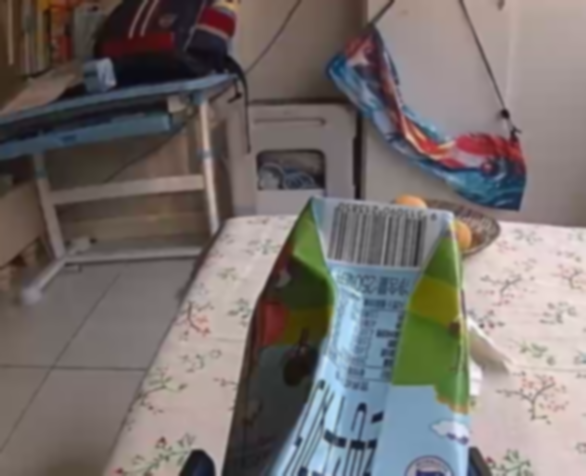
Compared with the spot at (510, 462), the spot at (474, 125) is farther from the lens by 104.6 cm.
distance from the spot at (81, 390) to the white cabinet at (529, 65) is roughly 143.9 cm
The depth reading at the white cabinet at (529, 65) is 120.6 cm.
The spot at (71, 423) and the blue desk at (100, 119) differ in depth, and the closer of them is the spot at (71, 423).
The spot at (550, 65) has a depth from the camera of 119.7 cm.
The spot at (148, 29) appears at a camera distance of 104.9 cm.
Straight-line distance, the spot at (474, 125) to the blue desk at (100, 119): 99.9 cm.
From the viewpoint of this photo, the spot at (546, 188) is 134.5 cm away.
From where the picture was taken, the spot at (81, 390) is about 96.9 cm away.
